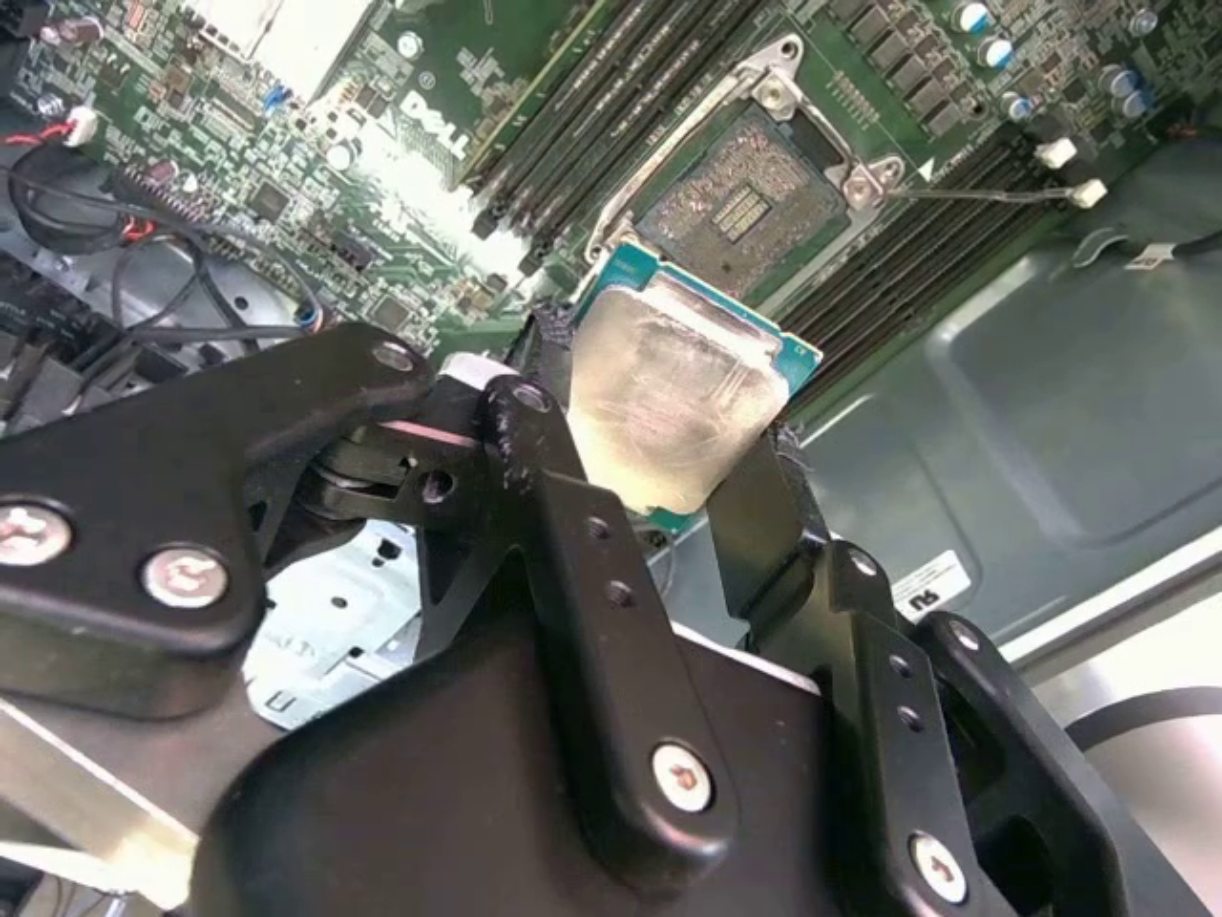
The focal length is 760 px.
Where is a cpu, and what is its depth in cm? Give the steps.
Pixel: (678, 373)
Edges: (573, 338), (750, 444)
Size in the image = √((750 − 573)² + (444 − 338)²) = 206 px
Real size ≈ 4.1 cm
Depth = focal length × real size / size in the image = 760 × 4.1 / 206 = 15.1 cm
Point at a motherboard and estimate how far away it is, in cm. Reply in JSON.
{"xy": [289, 172], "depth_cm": 27.1}
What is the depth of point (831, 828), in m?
0.074
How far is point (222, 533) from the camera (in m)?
0.066
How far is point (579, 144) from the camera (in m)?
0.262
